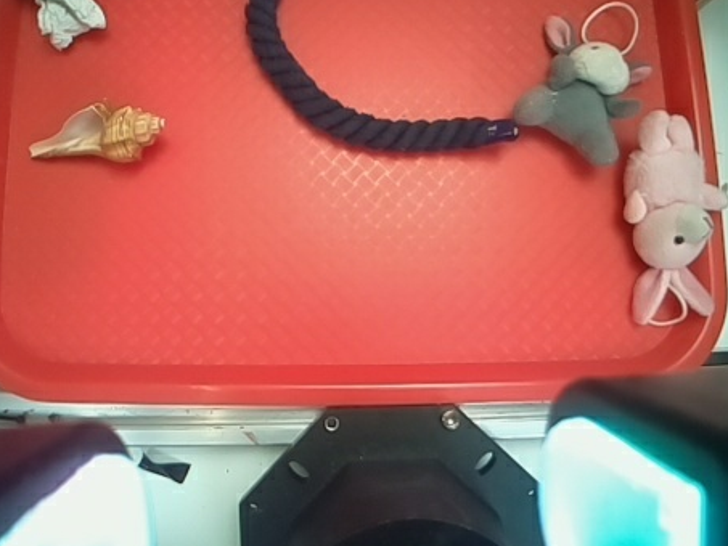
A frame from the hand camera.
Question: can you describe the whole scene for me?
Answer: a red textured tray fills most of the view, with a spiky tan shell and a crumpled whitish piece on the left, a dark navy rope curving through the middle, and a grey and a pink plush toy on the right. below the tray there's a black mount on a pale surface, and blurry gripper fingers show at the two bottom corners.

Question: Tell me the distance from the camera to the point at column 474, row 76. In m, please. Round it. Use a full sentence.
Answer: The distance between the camera and the point at column 474, row 76 comes out to 0.29 meters.

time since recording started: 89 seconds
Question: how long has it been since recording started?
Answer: it's been 89 seconds.

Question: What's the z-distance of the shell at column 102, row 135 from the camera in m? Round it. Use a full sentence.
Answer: The shell at column 102, row 135 lies at roughly 0.27 meters from the camera.

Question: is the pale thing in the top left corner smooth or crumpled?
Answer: it's crumpled up.

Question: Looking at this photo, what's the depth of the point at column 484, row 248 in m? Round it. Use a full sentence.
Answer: The distance between the lens and the point at column 484, row 248 is 0.29 meters.

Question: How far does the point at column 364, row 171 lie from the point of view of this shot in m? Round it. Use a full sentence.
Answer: Along the camera's viewing axis, the point at column 364, row 171 is 0.29 meters out.

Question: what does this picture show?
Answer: it's a view from above of a red tray holding a seashell, a crumpled pale scrap, a dark twisted rope and two small plush toys.

